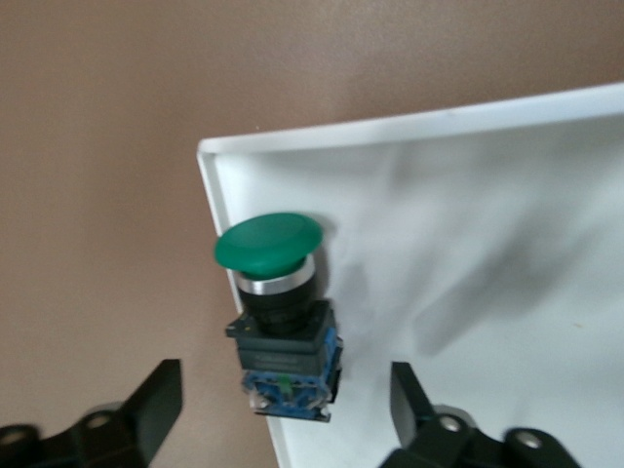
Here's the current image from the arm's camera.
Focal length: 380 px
Can you tell how far the green-capped button is from the camera? Measure in millimetres.
=> 151 millimetres
Judging by the image, how wide do you think the green-capped button is? Measure in millimetres.
=> 46 millimetres
